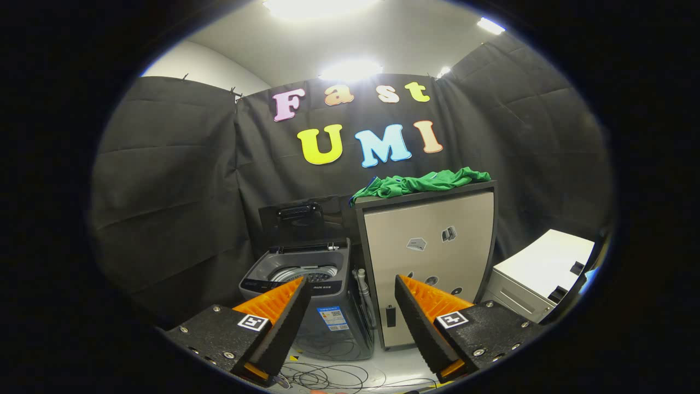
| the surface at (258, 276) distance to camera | 55.7 centimetres |
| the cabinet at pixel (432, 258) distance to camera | 41.5 centimetres |
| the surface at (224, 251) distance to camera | 83.1 centimetres |
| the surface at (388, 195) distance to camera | 39.9 centimetres |
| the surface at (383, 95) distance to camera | 115.7 centimetres |
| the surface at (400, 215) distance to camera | 39.8 centimetres |
